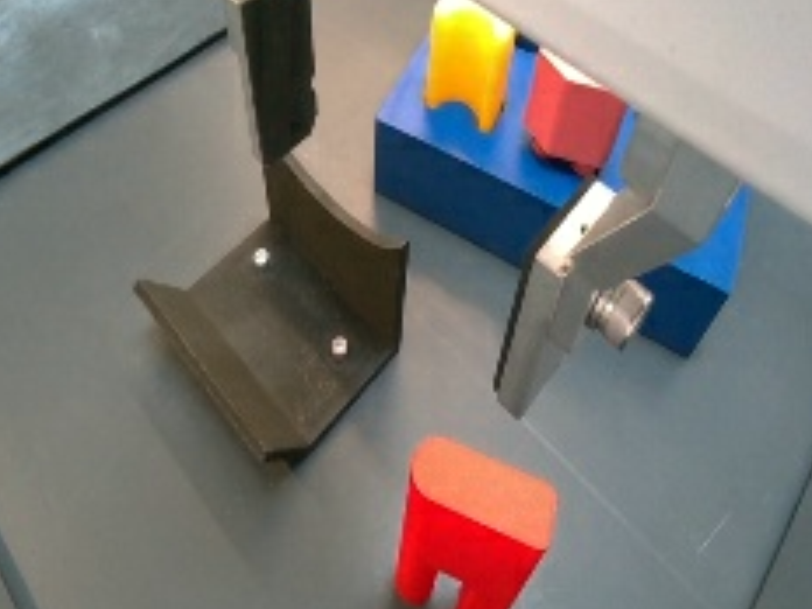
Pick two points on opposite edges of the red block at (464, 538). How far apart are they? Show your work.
Real size: about 4.8 cm
Edge pixels: (408, 514), (533, 568)
Apparent size = sqrt((533 - 408)^2 + (568 - 514)^2) = 136 px
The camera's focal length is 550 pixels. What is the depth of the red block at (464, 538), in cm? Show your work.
Distance from the camera = focal length * real size / apparent size = 550 * 4.8 / 136 = 19.4 cm
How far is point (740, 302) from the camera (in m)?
0.363
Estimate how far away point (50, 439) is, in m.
0.315
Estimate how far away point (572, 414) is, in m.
0.325
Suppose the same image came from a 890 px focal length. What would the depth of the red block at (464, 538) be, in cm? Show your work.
Distance from the camera = focal length * real size / apparent size = 890 * 4.8 / 136 = 31.4 cm
